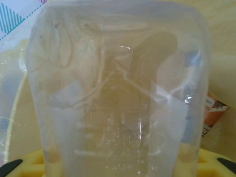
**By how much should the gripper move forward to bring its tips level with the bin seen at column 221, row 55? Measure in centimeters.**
It's 12.5 centimeters.

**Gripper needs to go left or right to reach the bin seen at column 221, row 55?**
Right, that's it.

